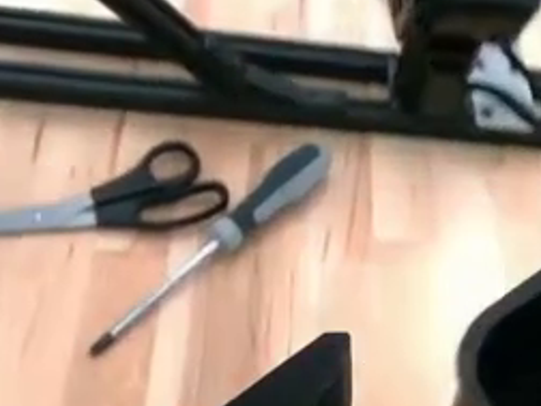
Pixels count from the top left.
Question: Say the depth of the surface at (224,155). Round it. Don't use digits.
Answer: Fifty centimetres.

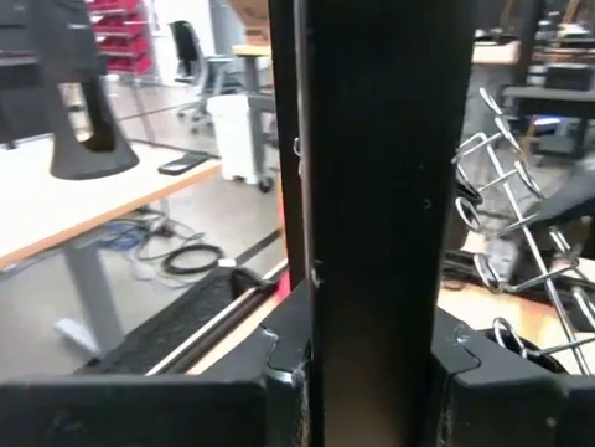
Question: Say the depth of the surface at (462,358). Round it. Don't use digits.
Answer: Six centimetres.

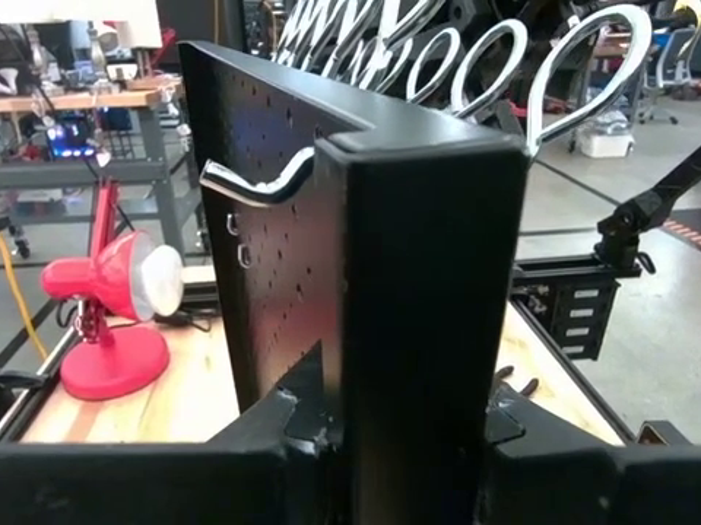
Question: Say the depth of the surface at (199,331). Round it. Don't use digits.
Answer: Sixty-eight centimetres.

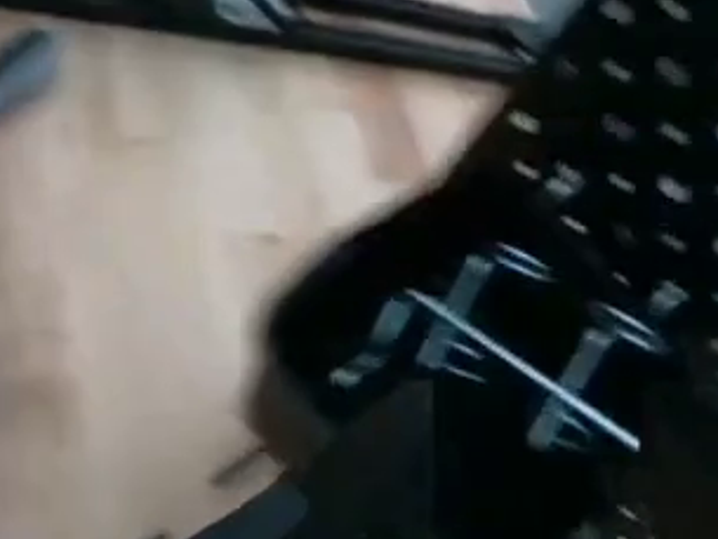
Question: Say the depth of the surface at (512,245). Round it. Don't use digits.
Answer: Twenty-five centimetres.

